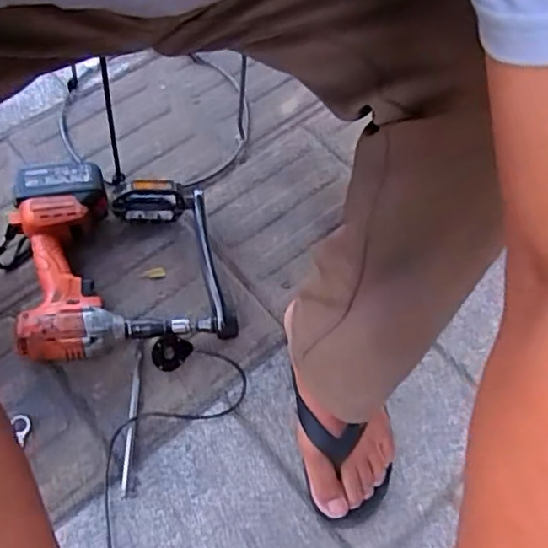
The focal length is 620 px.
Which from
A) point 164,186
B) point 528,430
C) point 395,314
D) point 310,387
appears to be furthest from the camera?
point 164,186

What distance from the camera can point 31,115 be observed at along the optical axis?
35.39 inches

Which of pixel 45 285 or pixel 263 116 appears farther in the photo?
pixel 263 116

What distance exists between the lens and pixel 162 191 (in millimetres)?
766

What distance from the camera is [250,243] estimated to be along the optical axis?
83.1 cm

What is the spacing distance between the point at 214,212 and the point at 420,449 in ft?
1.312

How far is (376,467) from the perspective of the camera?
0.692m

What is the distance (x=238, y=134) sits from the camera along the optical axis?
90.8 cm

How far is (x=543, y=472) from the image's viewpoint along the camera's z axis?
255mm

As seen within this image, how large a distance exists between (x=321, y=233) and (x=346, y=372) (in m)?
0.258

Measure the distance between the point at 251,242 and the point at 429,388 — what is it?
0.959ft

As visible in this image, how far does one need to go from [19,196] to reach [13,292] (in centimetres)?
12.2

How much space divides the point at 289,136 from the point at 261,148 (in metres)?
0.049

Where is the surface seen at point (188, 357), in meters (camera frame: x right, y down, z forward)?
(-0.105, 0.102, 0.755)

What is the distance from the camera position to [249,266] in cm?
81.6

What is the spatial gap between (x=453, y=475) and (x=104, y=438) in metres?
0.400

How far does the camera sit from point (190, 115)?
3.016 feet

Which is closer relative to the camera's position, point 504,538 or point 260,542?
point 504,538

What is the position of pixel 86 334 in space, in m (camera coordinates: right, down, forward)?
(-0.213, 0.068, 0.694)

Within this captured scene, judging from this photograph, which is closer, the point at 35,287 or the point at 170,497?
the point at 170,497

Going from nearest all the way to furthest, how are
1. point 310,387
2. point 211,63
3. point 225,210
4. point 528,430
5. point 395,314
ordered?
point 528,430 < point 395,314 < point 310,387 < point 225,210 < point 211,63

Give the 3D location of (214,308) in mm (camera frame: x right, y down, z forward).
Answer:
(-74, 42, 765)

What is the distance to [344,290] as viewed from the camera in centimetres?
57.6
